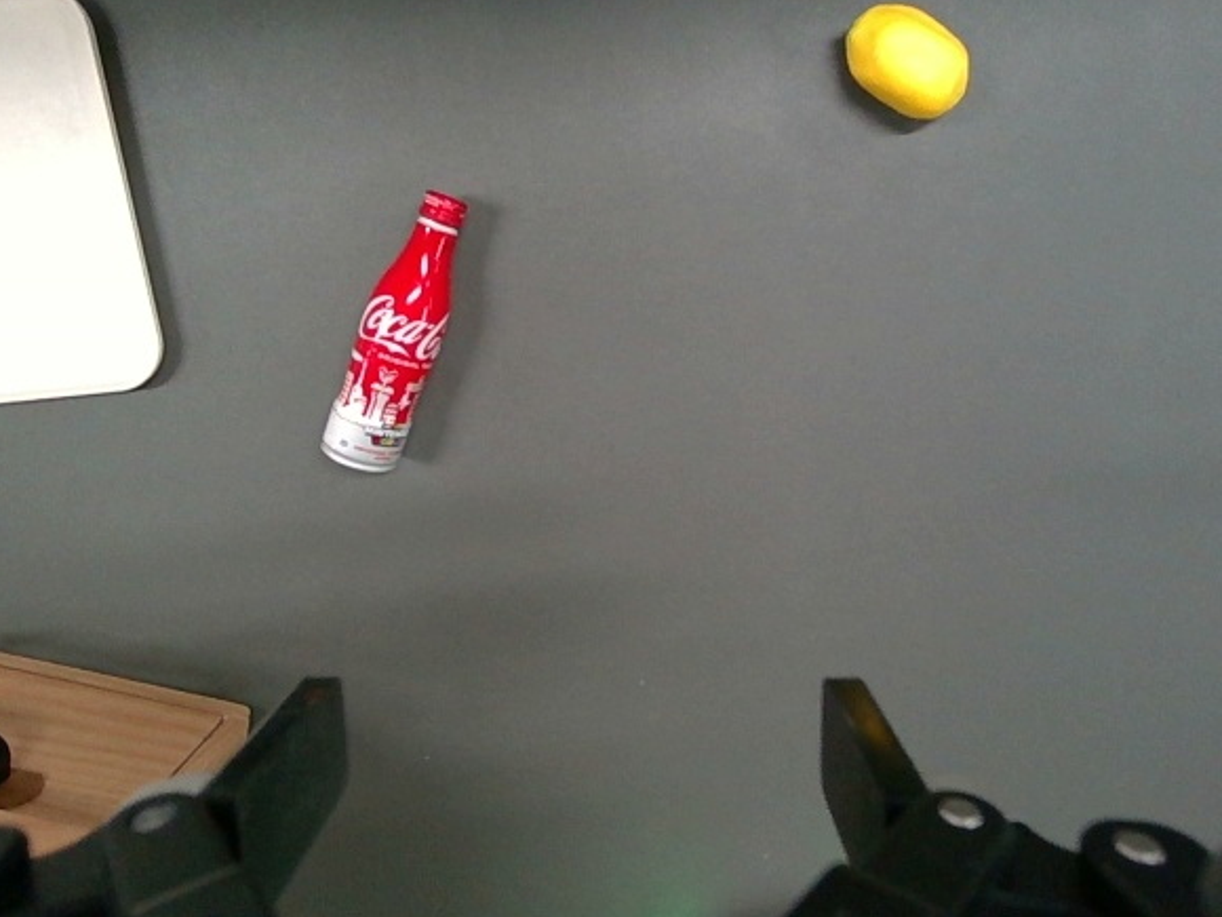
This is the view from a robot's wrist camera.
The red cola bottle is roughly five centimetres across.
Judging from the image, the yellow lemon is about eight centimetres long.
The estimated length of the red cola bottle is nineteen centimetres.
From the viewpoint of this photo, the red cola bottle is fifty-three centimetres away.
Relative to the camera, the cabinet sits at a depth of fifty-six centimetres.
